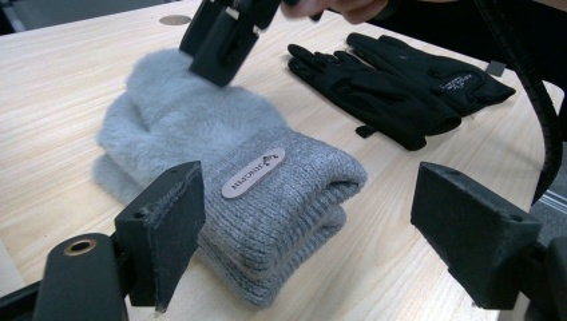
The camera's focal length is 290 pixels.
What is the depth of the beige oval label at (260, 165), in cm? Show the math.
Actual size ≈ 3.9 cm
Edges: (224, 196), (282, 148)
Size in the image = sqrt((282 - 224)^2 + (196 - 148)^2) = 75 px
Depth = focal length * actual size / size in the image = 290 * 3.9 / 75 = 15.1 cm
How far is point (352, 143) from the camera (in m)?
0.269
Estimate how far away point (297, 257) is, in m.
0.169
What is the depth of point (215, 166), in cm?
15.6
